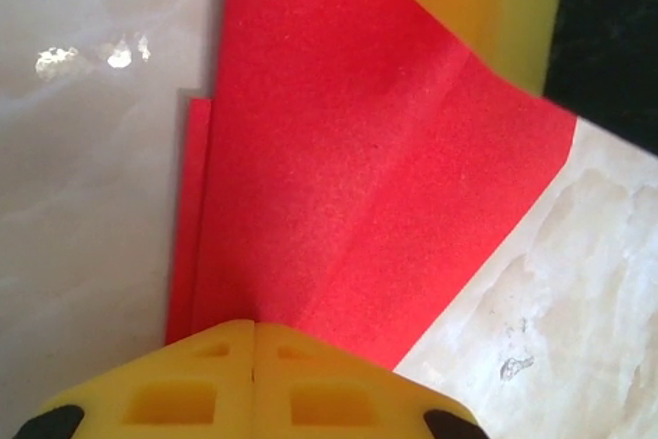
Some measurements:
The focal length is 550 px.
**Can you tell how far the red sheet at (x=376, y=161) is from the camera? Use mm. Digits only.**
100

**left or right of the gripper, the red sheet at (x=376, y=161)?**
right

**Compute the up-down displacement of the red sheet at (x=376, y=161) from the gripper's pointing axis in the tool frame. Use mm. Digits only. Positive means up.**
+26

